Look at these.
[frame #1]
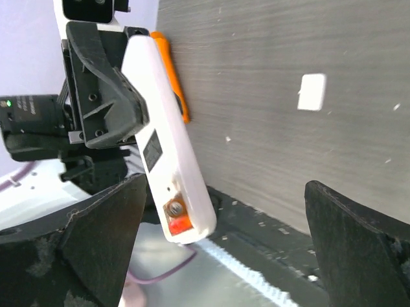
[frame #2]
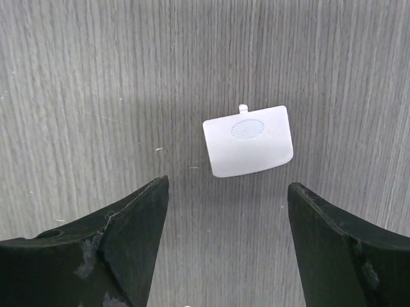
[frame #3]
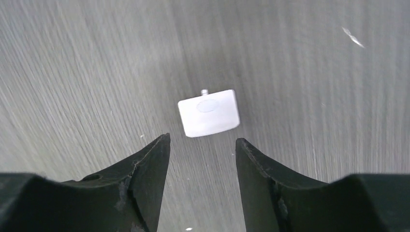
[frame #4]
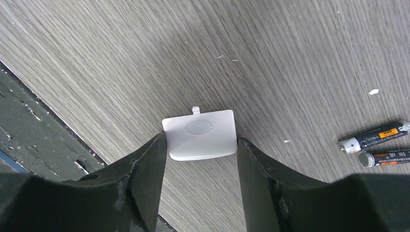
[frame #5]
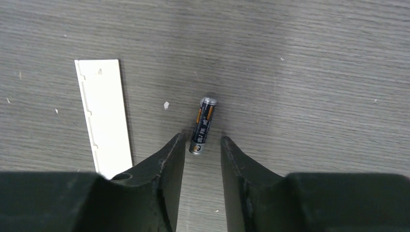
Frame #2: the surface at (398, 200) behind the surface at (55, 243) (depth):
11.9 cm
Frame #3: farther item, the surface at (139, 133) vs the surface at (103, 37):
the surface at (139, 133)
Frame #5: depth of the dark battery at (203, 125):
14.3 cm
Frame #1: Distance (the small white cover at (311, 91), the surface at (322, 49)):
5.6 cm
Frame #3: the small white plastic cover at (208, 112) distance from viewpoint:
18.6 cm
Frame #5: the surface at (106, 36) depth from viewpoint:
13.3 cm
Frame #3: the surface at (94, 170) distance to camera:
19.2 cm
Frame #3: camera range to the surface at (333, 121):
20.0 cm
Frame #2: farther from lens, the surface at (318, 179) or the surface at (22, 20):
the surface at (318, 179)
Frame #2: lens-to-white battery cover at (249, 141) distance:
15.9 cm
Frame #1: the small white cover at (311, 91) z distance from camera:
37.6 cm
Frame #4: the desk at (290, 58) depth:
12.5 cm
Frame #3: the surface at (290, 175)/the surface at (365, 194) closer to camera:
the surface at (365, 194)
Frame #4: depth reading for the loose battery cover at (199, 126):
14.1 cm
